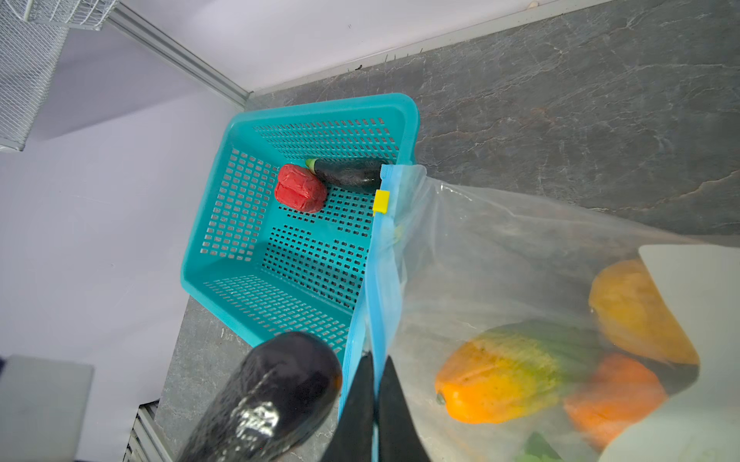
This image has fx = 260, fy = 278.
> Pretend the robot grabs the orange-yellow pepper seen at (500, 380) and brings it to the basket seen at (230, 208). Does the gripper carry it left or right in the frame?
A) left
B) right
A
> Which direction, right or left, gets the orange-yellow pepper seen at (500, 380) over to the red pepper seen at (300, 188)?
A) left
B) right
A
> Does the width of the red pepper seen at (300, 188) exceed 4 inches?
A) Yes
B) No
B
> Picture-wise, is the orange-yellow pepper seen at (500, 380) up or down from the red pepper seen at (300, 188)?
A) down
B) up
A
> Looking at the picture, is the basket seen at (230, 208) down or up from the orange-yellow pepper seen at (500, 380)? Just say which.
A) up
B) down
A
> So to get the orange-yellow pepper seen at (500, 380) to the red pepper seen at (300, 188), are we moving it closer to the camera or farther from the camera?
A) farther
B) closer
A
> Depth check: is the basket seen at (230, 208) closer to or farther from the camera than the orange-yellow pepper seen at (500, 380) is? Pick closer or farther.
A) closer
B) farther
B
